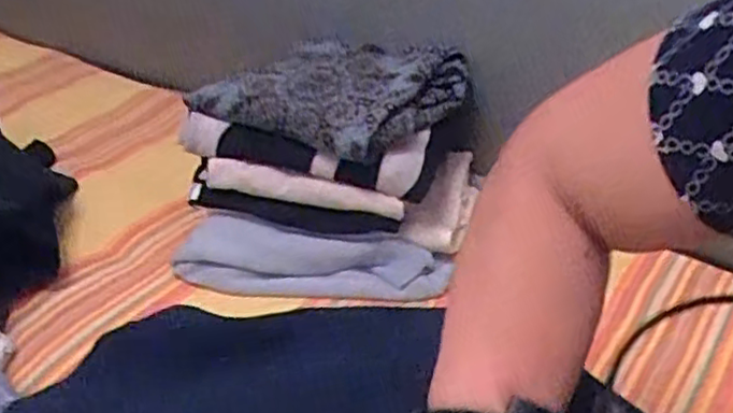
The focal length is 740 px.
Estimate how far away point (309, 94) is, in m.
0.694
